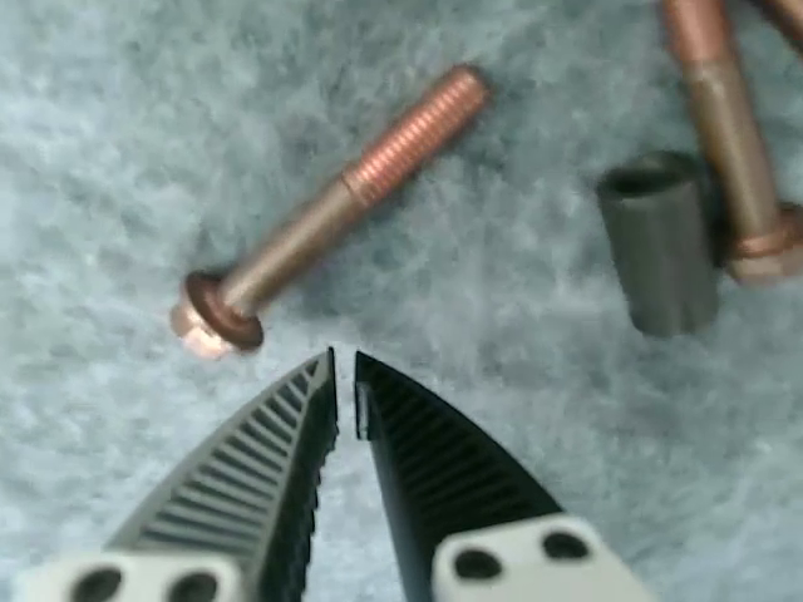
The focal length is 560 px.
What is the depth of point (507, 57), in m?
0.103
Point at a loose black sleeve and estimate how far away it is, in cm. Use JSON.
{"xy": [659, 245], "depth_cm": 10.8}
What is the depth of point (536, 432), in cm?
15.0
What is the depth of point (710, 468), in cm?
16.2
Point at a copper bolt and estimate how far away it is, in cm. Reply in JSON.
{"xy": [333, 207], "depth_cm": 11.1}
